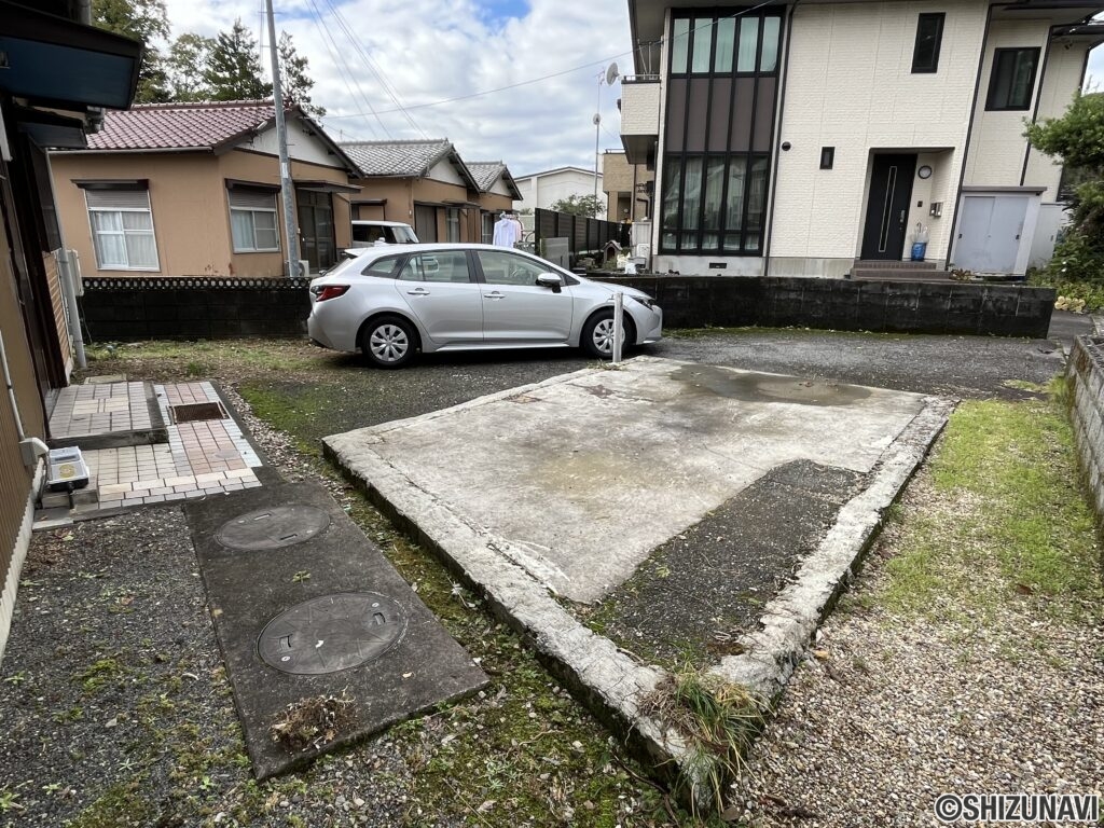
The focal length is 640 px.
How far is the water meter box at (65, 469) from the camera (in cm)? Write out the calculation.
Edges: (68, 447), (67, 490)
Real size ≈ 24.8 cm
Size in pixels = √((68 − 67)² + (490 − 447)²) = 43 px
Distance = focal length × real size ÷ size in pixels = 640 × 24.8 ÷ 43 = 369.1 cm
